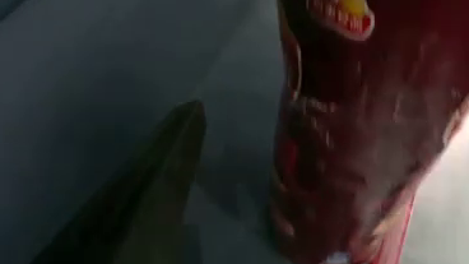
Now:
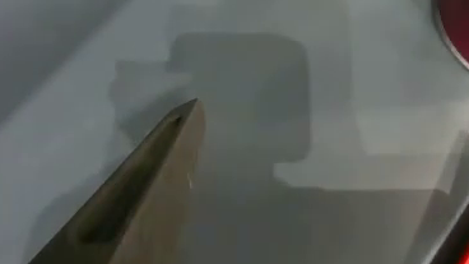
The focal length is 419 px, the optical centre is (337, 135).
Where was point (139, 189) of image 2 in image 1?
on the gripper
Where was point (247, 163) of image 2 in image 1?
out of view
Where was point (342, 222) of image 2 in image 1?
out of view
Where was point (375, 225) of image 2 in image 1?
out of view
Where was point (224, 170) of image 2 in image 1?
out of view
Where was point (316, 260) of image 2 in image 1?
out of view
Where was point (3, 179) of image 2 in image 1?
out of view
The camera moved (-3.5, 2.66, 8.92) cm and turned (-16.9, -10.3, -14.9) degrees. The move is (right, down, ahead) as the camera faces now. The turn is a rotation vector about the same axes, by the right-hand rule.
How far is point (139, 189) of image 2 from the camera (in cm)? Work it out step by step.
Same point in image 1: it moves with the camera, so can't triangulate
Depth ≈ 9.5 cm
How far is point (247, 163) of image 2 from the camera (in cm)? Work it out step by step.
Same point in image 1: out of view, so can't triangulate
Depth ≈ 13.9 cm
